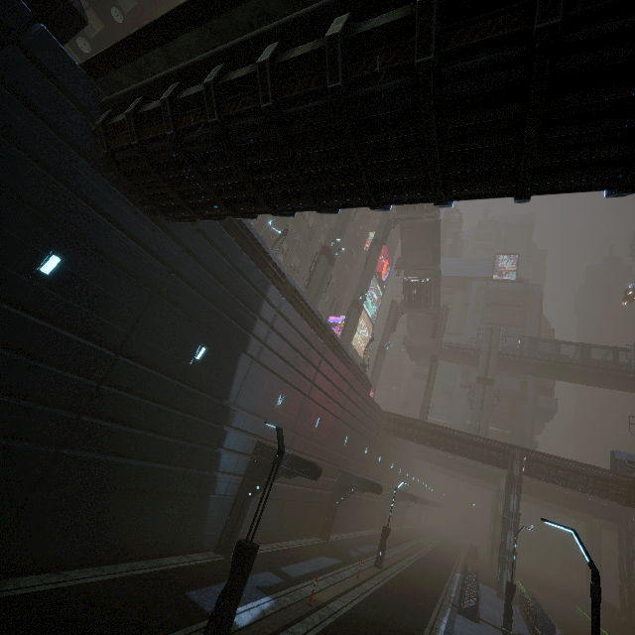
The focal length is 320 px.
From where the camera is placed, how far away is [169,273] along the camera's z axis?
11.1 meters

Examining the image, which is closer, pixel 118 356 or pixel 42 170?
pixel 42 170

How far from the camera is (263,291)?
15.2 m

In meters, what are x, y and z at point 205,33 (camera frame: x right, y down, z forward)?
(-2.32, -5.91, 6.61)

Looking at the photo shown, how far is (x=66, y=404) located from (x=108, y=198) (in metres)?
5.82

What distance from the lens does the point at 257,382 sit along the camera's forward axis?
15.9 metres

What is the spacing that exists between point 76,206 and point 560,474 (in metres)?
37.8

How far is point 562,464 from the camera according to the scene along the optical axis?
2797cm

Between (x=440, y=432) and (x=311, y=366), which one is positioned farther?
(x=440, y=432)

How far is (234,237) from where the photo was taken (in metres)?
14.3

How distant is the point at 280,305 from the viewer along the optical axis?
1661 cm

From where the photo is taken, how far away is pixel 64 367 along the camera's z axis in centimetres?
873

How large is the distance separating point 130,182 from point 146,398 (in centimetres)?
688

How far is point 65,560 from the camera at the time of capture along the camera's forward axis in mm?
9266

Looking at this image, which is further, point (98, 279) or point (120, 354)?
point (120, 354)

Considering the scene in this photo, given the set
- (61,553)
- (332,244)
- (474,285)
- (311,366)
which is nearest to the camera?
(61,553)

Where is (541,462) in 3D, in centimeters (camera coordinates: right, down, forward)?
(2030, 1319, 2881)

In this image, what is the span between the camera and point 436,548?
4053 centimetres

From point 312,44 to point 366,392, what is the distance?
27080mm

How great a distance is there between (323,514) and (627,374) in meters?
41.9

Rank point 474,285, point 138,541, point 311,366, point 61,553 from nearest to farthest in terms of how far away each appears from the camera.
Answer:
point 61,553 < point 138,541 < point 311,366 < point 474,285

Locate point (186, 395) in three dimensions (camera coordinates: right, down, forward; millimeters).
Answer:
(-4975, 2948, 12016)

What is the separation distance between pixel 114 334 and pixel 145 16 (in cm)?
2251
